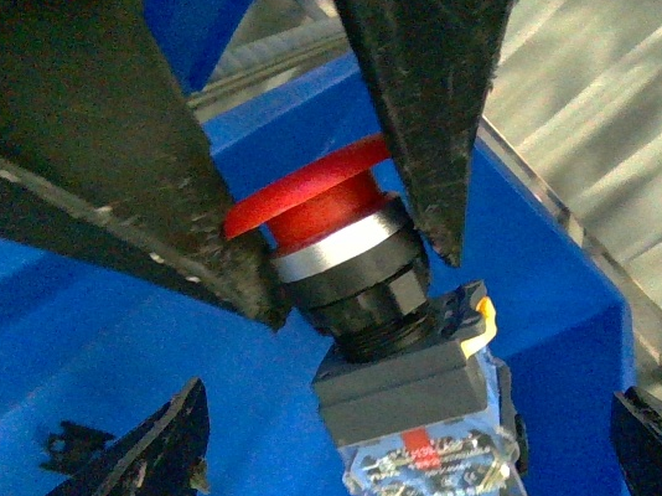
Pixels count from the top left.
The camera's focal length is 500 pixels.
Prompt: How far above or below the gripper's pointing line is the red button seen at (391, 360) in the wrist camera image? I need it in millimeters. Answer in JSON. Use signs: + is up.
Response: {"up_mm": 14}

Prompt: Measure the sideways offset of the red button seen at (391, 360) from the jaws. I need it in millimeters. Answer in JSON. Count right as positive.
Response: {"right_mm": -3}

